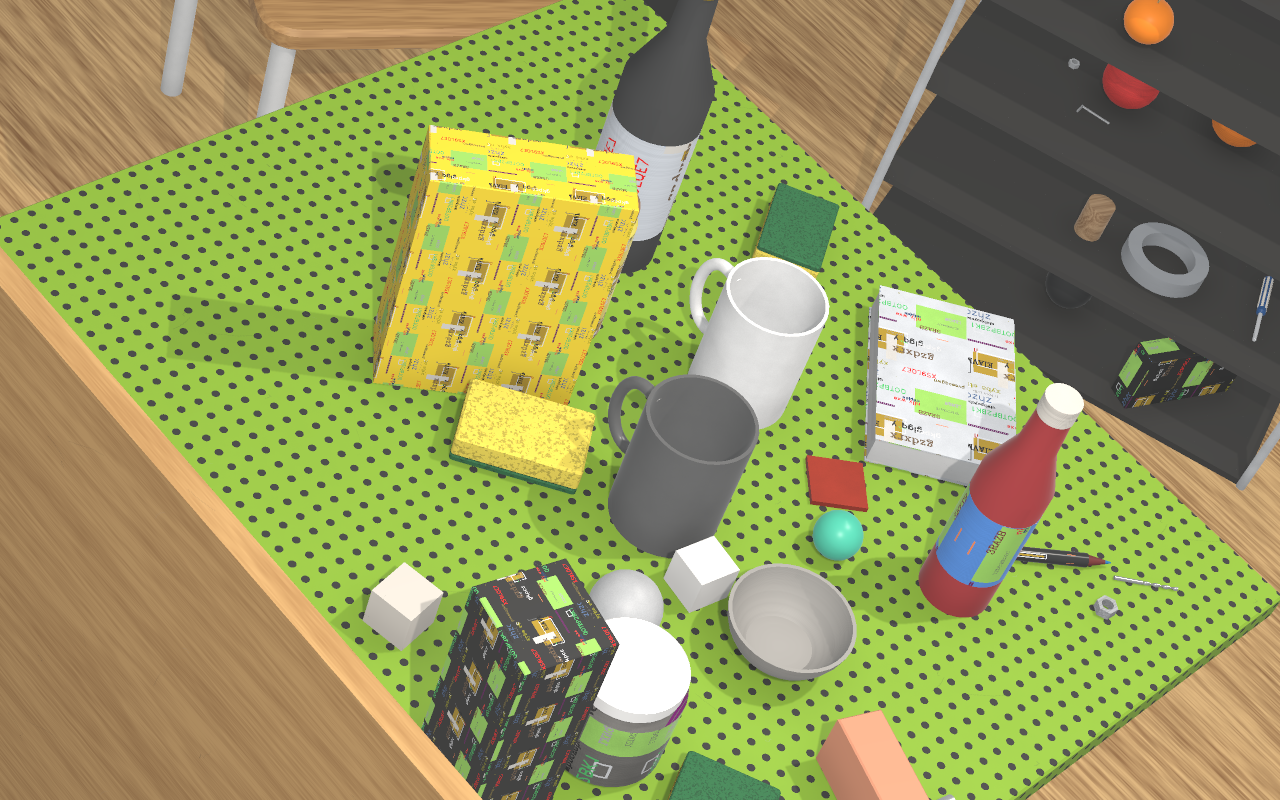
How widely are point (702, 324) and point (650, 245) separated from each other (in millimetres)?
93

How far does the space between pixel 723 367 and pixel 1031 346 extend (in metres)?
1.50

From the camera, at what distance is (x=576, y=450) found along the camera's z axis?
1.97 meters

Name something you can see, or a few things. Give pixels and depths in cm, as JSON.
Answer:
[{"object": "bottle", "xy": [999, 509], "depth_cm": 190.0}, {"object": "nut", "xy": [1108, 604], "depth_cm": 204.0}]

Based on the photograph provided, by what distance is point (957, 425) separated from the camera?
2.09 m

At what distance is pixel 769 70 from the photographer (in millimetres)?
3709

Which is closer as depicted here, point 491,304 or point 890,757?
point 890,757

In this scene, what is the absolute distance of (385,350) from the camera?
6.447ft

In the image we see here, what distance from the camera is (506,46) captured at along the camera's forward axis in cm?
230.1

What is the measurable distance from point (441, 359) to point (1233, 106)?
144.9 cm

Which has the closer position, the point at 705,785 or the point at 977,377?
the point at 705,785

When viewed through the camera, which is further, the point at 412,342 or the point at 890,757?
the point at 412,342

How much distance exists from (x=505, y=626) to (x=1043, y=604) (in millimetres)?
583

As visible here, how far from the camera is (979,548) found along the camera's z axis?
6.343 feet

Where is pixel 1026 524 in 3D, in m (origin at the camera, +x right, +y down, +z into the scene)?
(0.291, 0.094, 1.911)

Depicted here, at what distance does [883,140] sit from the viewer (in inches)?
144.57

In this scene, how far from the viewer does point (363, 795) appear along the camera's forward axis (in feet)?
5.29

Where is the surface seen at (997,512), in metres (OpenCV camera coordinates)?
(0.268, 0.084, 1.903)
